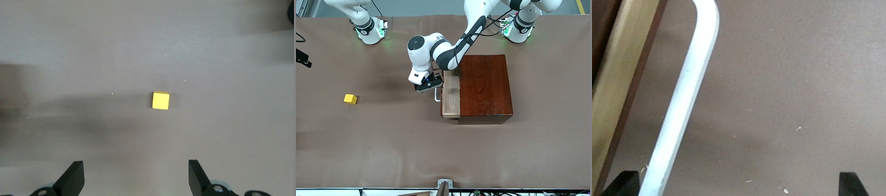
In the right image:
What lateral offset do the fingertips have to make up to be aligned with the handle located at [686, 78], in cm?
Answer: Left 1.8 cm
